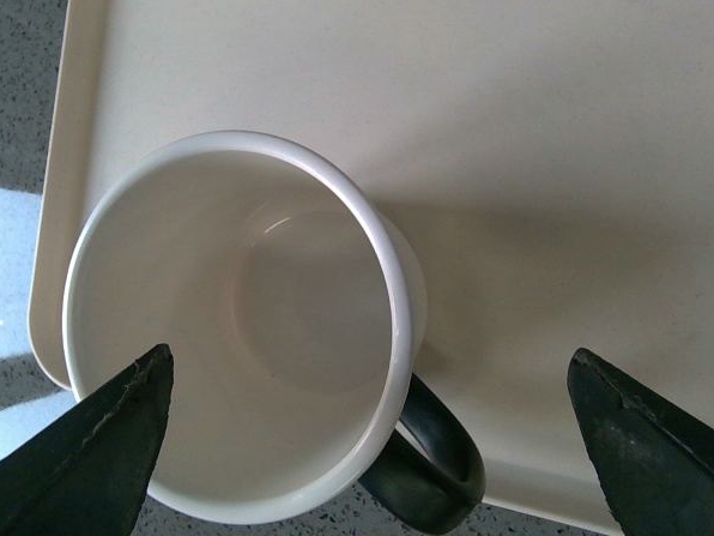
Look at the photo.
<question>Which way should the mug slide to reach the nearer side edge of the photo, right or left?</question>
<answer>left</answer>
<question>Which gripper side, right or left, should face the mug for a sideways push, as the camera sees it?</question>
<answer>left</answer>
